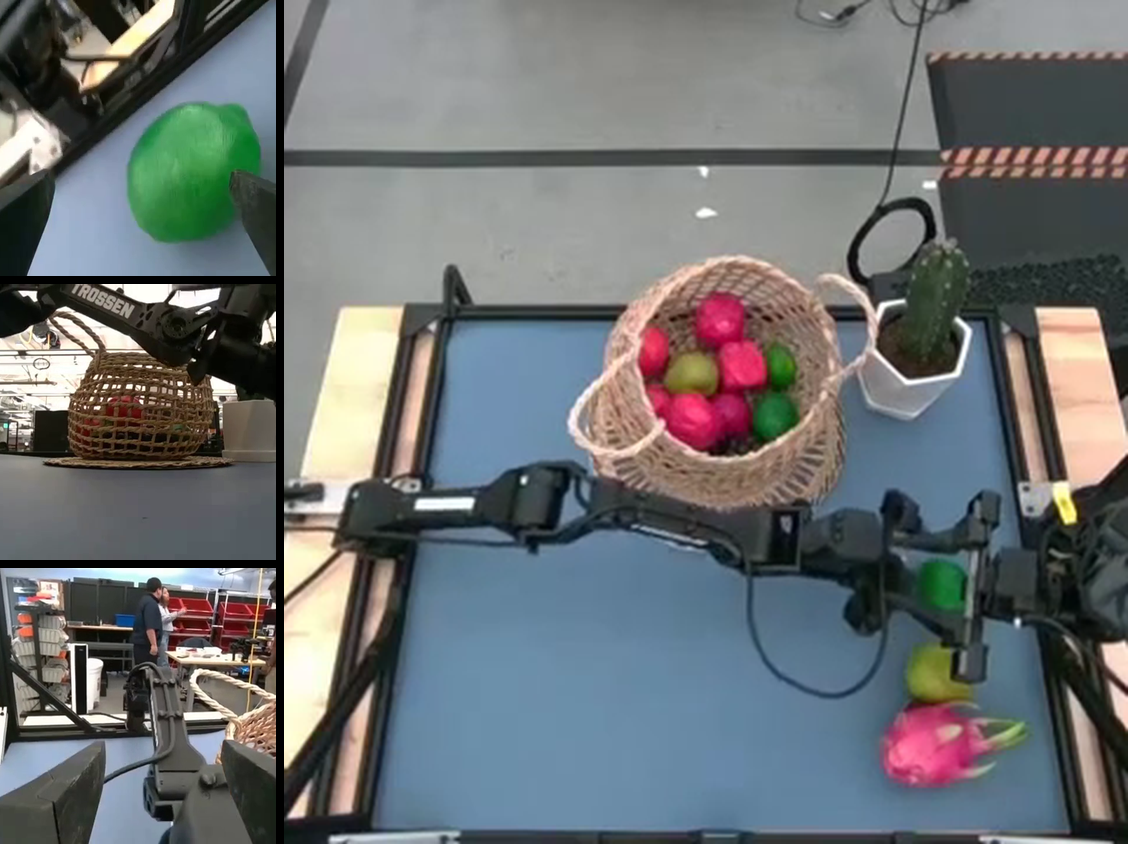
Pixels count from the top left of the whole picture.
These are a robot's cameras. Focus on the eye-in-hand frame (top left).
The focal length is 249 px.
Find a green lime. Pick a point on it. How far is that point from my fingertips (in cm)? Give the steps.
Where the fingertips would meet: pixel (143, 184), depth ≈ 11.0 cm
Green lime: pixel (190, 180), depth ≈ 11.9 cm
Forward = object depth - fingertip depth = 11.9 - 11.0 = 0.9 cm
Right of the fingertips ≈ 2.3 cm
Down from the fingertips ≈ 0.0 cm
Total distance = sqrt(forward^2 + right^2 + down^2) = sqrt(0.9^2 + 2.3^2 + 0.0^2) = 2.5 cm
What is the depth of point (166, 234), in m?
0.126
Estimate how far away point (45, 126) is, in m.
0.267
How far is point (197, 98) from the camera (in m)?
0.219
